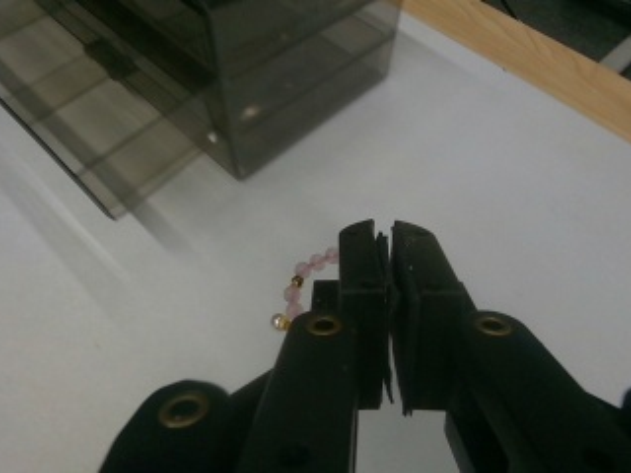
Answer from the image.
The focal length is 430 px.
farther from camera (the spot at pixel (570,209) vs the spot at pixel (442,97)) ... the spot at pixel (442,97)
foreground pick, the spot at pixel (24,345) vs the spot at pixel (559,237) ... the spot at pixel (24,345)
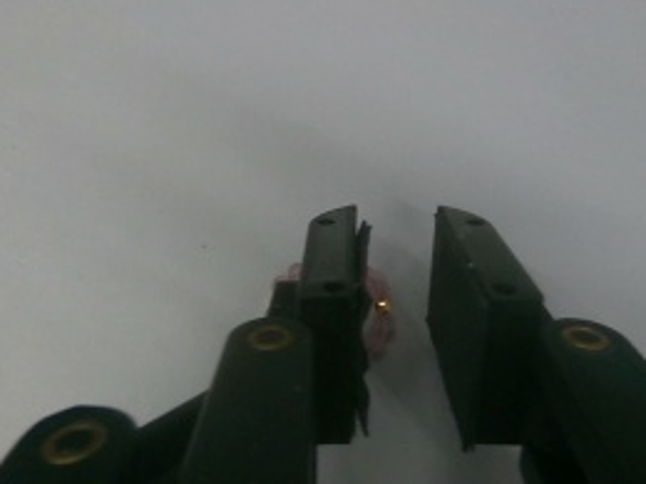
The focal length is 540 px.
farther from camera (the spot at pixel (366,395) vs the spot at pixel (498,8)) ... the spot at pixel (498,8)
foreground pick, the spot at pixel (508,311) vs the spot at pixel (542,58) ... the spot at pixel (508,311)
